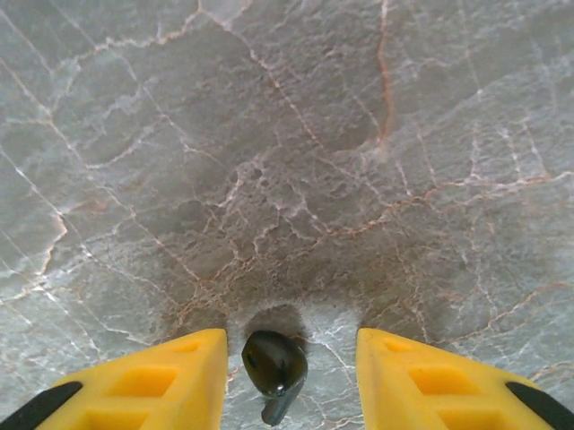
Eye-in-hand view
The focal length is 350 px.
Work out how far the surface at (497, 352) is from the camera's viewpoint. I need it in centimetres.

9

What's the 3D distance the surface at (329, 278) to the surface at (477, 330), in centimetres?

4

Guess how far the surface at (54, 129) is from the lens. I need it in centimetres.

8

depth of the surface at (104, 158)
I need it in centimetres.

8

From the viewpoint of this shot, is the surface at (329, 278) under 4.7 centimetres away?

no

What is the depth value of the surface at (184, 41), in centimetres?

7

